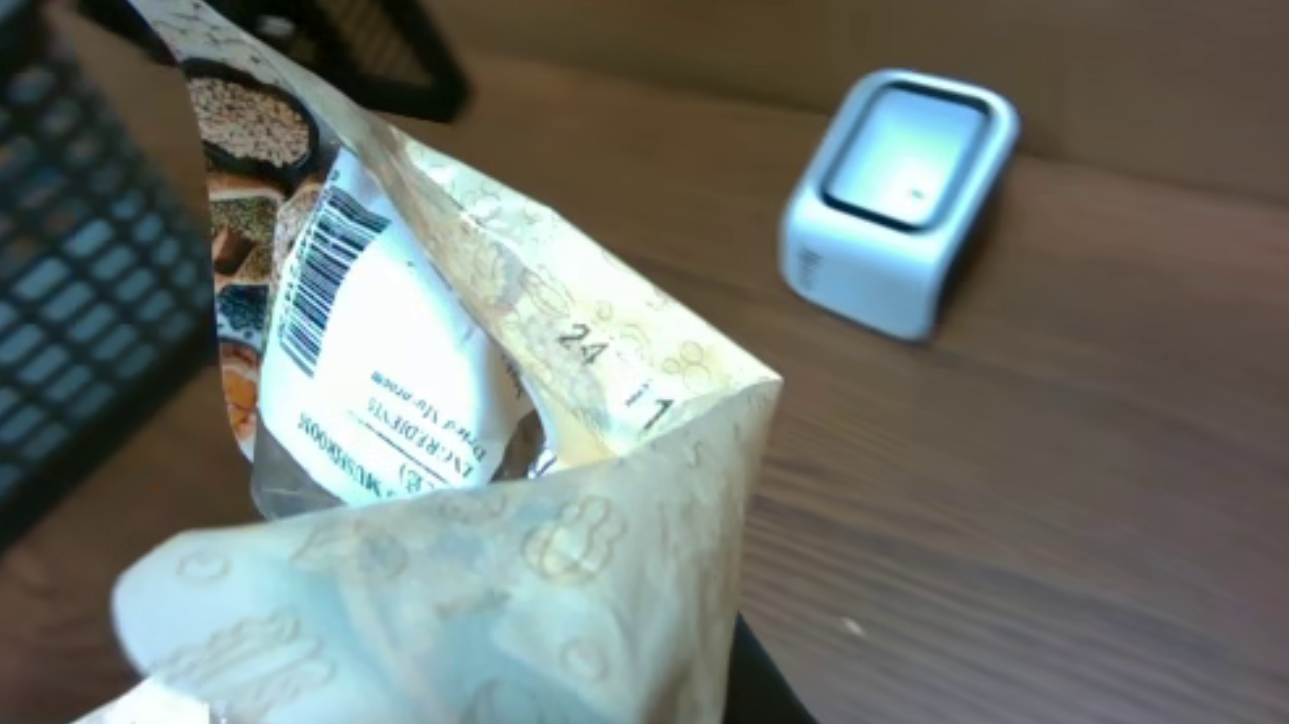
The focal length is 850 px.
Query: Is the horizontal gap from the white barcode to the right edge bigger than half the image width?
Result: Yes
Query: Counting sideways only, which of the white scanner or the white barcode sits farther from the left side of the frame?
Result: The white scanner
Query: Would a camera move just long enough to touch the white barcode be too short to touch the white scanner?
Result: Yes
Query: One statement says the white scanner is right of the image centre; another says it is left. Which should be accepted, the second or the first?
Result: The first
